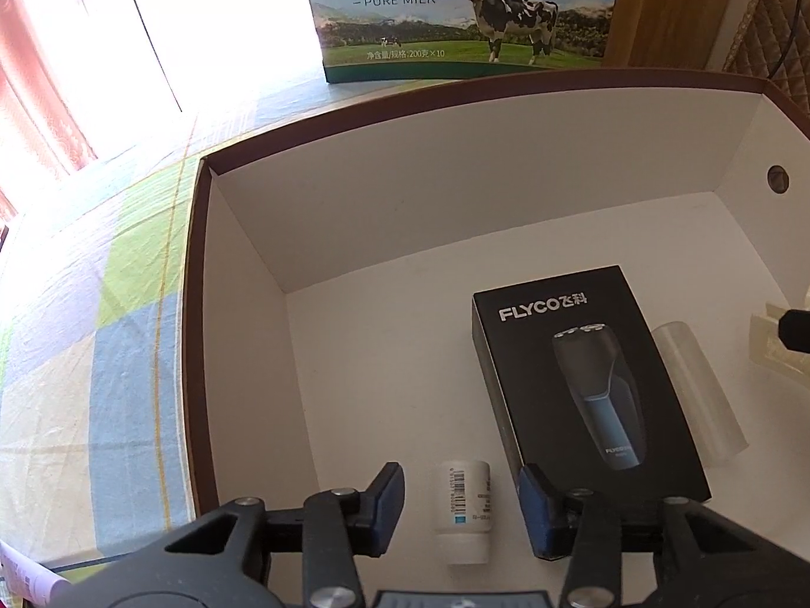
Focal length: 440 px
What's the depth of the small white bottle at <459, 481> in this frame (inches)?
about 7.5 in

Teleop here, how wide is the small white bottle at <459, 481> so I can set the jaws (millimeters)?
about 26 mm

